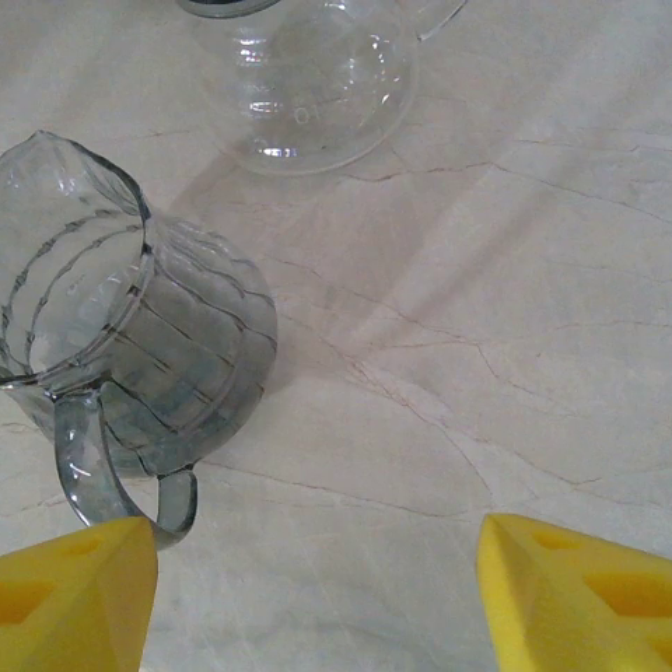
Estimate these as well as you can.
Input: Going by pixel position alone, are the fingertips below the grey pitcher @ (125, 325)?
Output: Yes.
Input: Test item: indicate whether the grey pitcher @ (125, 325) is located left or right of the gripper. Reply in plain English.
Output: Looks like left.
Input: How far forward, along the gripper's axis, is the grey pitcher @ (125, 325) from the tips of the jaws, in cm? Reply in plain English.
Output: Around 6.8 centimeters to go.
